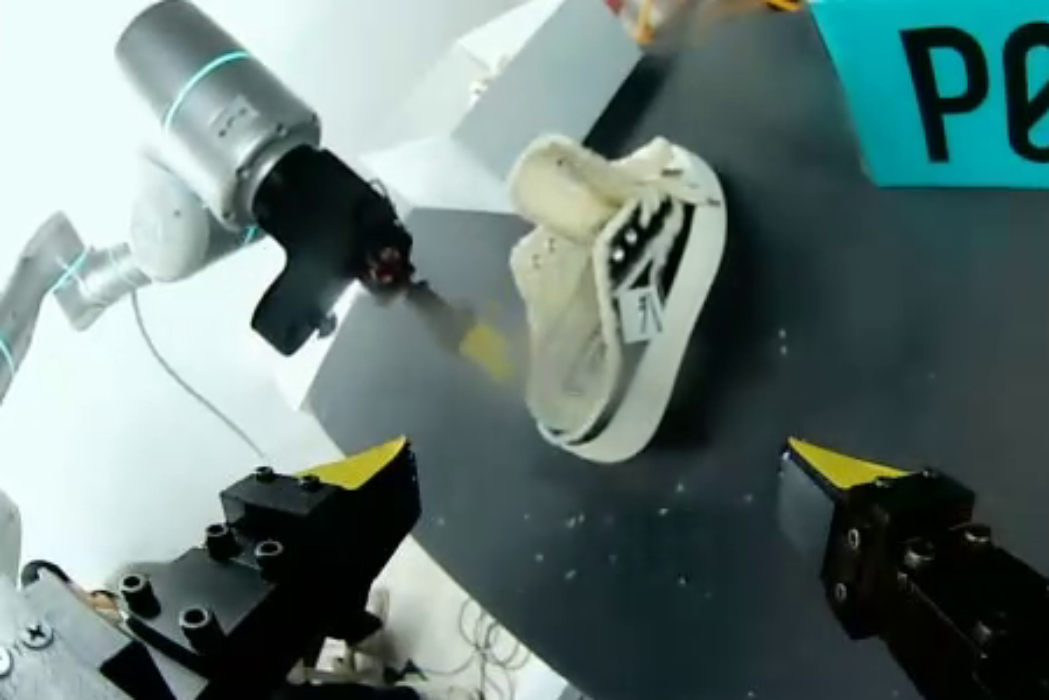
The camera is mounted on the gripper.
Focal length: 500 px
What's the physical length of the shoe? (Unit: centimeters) 20.2
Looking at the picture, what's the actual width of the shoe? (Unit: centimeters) 13.0
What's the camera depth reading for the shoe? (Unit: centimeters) 29.8
